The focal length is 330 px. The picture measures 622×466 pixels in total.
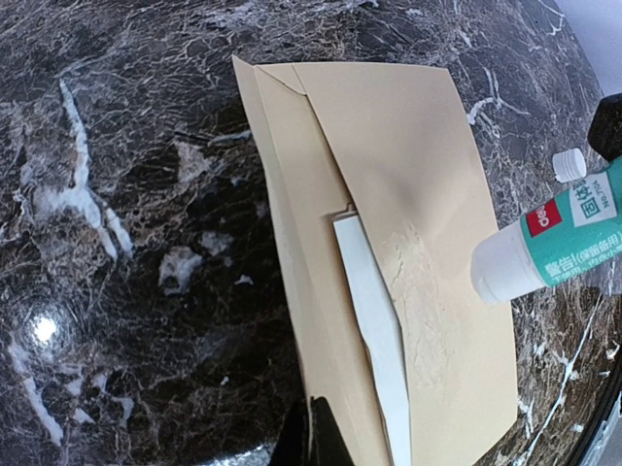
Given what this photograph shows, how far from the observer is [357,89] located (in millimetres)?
135

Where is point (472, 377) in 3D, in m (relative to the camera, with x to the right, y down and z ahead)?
(0.086, 0.072, 0.144)

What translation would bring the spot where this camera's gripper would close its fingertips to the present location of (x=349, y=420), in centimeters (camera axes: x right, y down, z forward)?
(1.6, 1.8, 2.3)

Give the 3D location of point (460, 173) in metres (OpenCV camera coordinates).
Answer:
(0.080, -0.031, 0.155)

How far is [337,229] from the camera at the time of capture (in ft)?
0.40

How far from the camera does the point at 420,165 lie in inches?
5.60

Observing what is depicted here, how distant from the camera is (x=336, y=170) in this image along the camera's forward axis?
125 mm

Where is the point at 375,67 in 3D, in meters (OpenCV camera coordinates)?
(0.034, -0.079, 0.142)

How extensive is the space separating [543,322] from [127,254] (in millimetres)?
241

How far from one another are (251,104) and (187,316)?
0.256ft

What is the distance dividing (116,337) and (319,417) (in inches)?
2.65

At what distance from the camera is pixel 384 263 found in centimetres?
12.7

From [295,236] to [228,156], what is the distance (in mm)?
37

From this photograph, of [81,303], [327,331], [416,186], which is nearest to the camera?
[81,303]

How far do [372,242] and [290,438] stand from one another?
78mm

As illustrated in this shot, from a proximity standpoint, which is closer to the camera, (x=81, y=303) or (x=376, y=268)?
(x=81, y=303)

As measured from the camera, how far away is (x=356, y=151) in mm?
129

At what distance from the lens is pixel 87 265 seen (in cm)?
9.1

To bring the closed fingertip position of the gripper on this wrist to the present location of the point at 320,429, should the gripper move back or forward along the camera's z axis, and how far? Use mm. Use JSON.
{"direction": "back", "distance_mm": 20}

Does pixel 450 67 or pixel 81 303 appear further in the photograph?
pixel 450 67

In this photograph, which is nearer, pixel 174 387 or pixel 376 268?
pixel 174 387

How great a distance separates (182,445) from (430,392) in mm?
105

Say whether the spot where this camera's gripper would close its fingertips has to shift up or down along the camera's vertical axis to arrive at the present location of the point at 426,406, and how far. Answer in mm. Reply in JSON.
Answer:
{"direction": "down", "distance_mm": 23}

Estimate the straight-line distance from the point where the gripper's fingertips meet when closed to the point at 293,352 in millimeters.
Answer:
25

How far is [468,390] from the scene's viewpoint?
14.2 cm

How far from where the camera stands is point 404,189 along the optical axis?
136 millimetres

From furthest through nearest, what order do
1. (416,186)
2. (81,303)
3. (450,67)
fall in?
(450,67) > (416,186) > (81,303)
